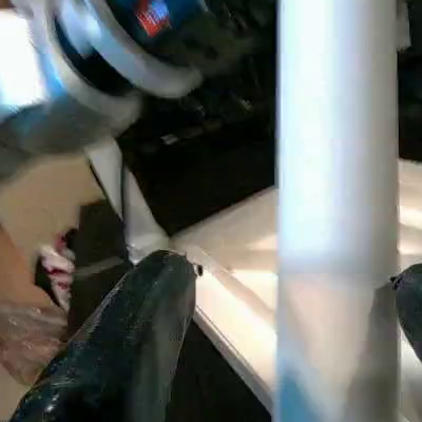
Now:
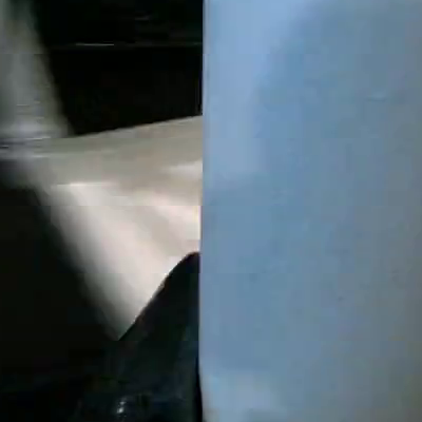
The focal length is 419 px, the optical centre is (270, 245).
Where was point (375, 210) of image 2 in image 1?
[368, 315]
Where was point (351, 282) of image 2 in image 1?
[366, 352]
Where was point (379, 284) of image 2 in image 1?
[381, 351]
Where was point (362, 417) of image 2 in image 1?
out of view
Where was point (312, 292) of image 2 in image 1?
[348, 361]
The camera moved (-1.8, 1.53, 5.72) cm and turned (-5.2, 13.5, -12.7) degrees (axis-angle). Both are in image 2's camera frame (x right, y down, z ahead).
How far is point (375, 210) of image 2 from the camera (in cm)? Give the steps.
In image 1: (368, 315)
Lens distortion: small
With the camera's turn undone = (368, 315) rotated by (5.2, -13.5, 12.7) degrees = (255, 284)
Shift in x = 255 - 375 = -120 px
Pixels from centre = 255 - 270 = -15 px
Depth = (focal length * move right - pixels from centre * move ahead) / shift = (419 * (-1.8) - (-15) * 5.72) / (-120) = (-754.2 - (-85.8)) / (-120) = -668.4 / (-120) = 5.6 cm
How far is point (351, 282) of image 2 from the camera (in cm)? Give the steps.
In image 1: (366, 352)
Lens distortion: small
With the camera's turn undone = (366, 352) rotated by (5.2, -13.5, 12.7) degrees = (245, 318)
Shift in x = 245 - 351 = -106 px
Pixels from centre = 245 - 270 = -25 px
Depth = (focal length * move right - pixels from centre * move ahead) / shift = (419 * (-1.8) - (-25) * 5.72) / (-106) = (-754.2 - (-143)) / (-106) = -611.2 / (-106) = 5.8 cm
